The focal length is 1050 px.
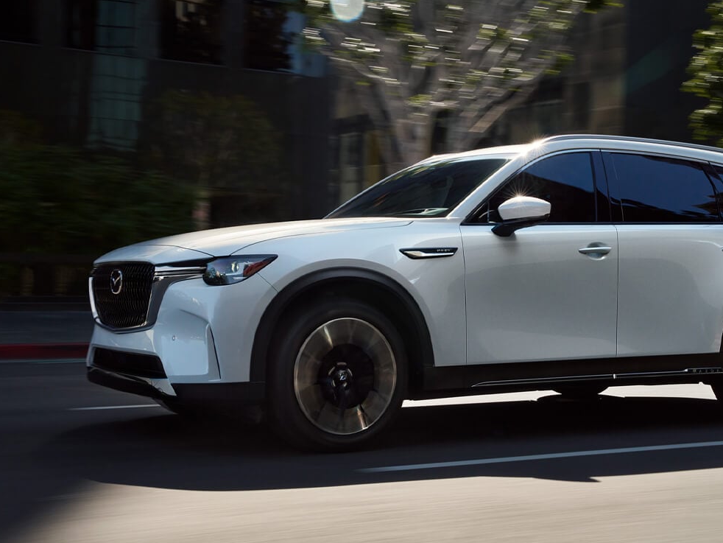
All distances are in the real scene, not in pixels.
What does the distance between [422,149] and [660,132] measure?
965 cm

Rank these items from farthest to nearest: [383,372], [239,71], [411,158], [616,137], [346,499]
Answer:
[239,71]
[411,158]
[616,137]
[383,372]
[346,499]

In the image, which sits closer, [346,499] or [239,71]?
[346,499]

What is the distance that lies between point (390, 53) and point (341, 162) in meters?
14.8

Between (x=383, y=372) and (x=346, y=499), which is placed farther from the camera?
(x=383, y=372)

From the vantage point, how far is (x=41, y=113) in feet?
61.0

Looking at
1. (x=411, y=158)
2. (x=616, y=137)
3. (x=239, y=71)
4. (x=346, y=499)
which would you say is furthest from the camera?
(x=239, y=71)

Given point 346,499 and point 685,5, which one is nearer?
point 346,499

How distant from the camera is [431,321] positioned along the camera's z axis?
555cm

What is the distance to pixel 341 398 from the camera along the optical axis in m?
5.39

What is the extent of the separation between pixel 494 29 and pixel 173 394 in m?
9.56

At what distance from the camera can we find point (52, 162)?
1597cm

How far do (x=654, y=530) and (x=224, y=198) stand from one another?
657 inches

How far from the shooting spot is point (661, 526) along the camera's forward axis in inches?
164

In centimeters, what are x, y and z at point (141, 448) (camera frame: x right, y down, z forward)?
(-118, 95, 566)

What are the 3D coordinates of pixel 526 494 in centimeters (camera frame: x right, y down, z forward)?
(74, 99, 470)

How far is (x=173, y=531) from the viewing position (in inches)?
157

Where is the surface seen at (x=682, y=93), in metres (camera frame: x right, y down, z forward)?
(6.81, -3.78, 22.30)

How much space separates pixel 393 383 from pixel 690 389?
167 inches

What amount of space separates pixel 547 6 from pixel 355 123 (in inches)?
587

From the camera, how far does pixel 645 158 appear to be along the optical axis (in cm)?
641

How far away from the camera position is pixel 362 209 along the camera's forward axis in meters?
6.49

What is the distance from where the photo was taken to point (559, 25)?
45.3ft
